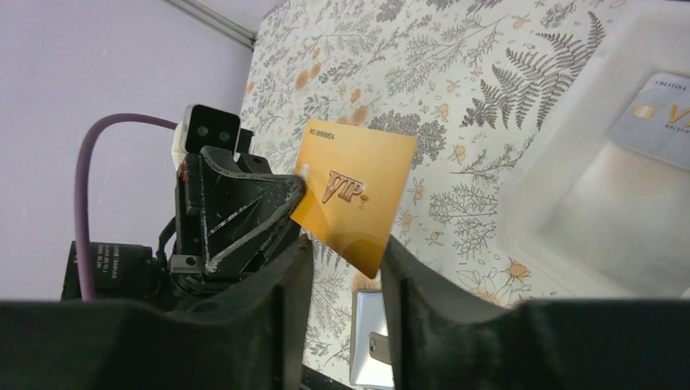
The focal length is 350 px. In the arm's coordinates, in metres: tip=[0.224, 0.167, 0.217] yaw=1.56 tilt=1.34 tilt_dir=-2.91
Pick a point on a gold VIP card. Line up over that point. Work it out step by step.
Gold VIP card: at (356, 195)
Spot straight below the gripper: (346, 242)
Gap right in the picture ≈ 0.012 m
Gap up in the picture ≈ 0.017 m
Picture right, in the arm's axes = (cos(yaw), sin(yaw)) = (cos(1.56), sin(1.56)) = (0.011, 1.000)
Picture up, in the arm's axes = (-sin(yaw), cos(yaw)) = (-1.000, 0.011)
Move = gap right × picture right + gap up × picture up = 0.012 × (0.011, 1.000) + 0.017 × (-1.000, 0.011) = (-0.017, 0.012) m
Target = tip + move = (0.224, 0.167) + (-0.017, 0.012) = (0.207, 0.179) m
Distance to move = √((-0.017)² + 0.012²) = 0.021 m
Already lined up (within 0.02 m)? 0.021 ≥ 0.02, so no
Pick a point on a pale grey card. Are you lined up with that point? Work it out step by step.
Pale grey card: at (656, 118)
Spot straight below the gripper: (346, 242)
Gap right in the picture ≈ 0.104 m
Gap up in the picture ≈ 0.102 m
Picture right, in the arm's axes = (cos(yaw), sin(yaw)) = (cos(1.56), sin(1.56)) = (0.011, 1.000)
Picture up, in the arm's axes = (-sin(yaw), cos(yaw)) = (-1.000, 0.011)
Move = gap right × picture right + gap up × picture up = 0.104 × (0.011, 1.000) + 0.102 × (-1.000, 0.011) = (-0.101, 0.105) m
Target = tip + move = (0.224, 0.167) + (-0.101, 0.105) = (0.123, 0.272) m
Distance to move = √((-0.101)² + 0.105²) = 0.146 m
Lined up (within 0.02 m)? 0.146 ≥ 0.02, so no
